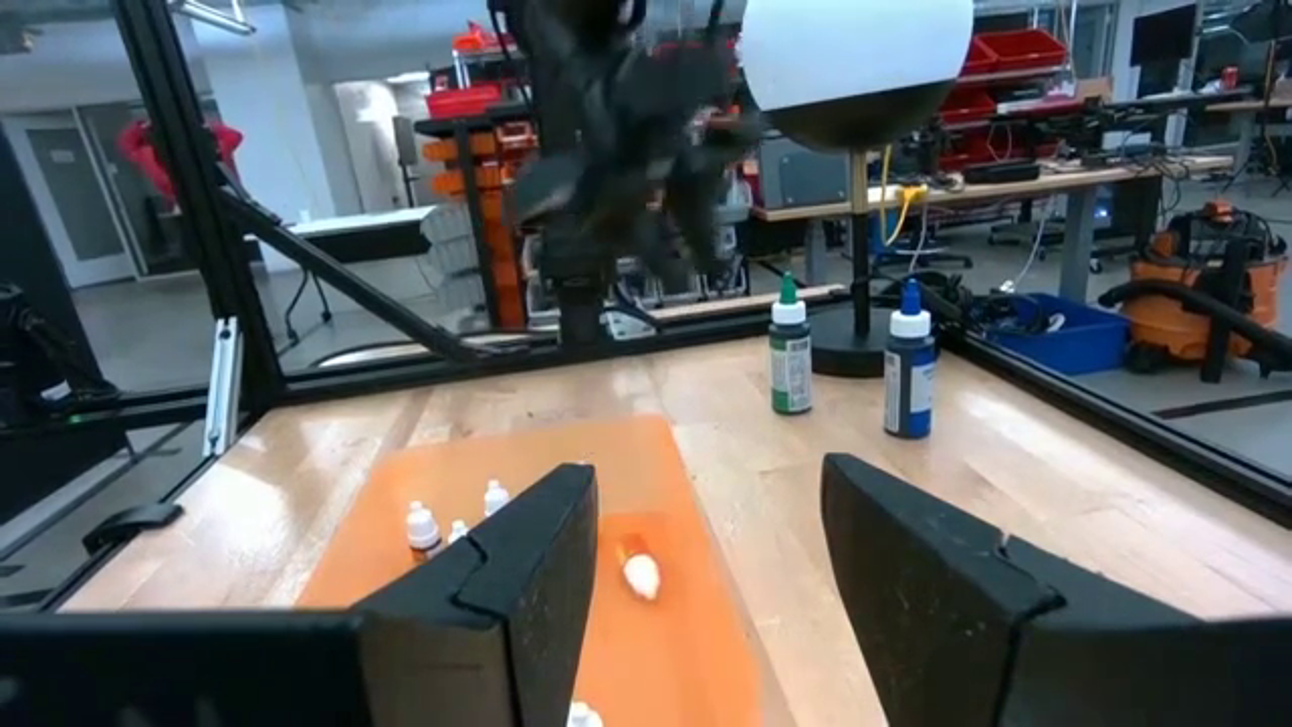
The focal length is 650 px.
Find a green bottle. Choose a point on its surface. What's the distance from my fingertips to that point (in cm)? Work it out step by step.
Where the fingertips would meet: pixel (712, 475), depth ≈ 10.9 cm
Green bottle: pixel (786, 364), depth ≈ 54.6 cm
Forward = object depth − fingertip depth = 54.6 − 10.9 = 43.7 cm
Right of the fingertips ≈ 10.4 cm
Down from the fingertips ≈ -1.8 cm
Straight-line distance = √(forward² + right² + down²) = √(43.7² + 10.4² + (-1.8)²) = 45.0 cm
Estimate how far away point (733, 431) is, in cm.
55.0
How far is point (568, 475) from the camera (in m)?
0.093
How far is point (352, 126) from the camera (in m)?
4.541
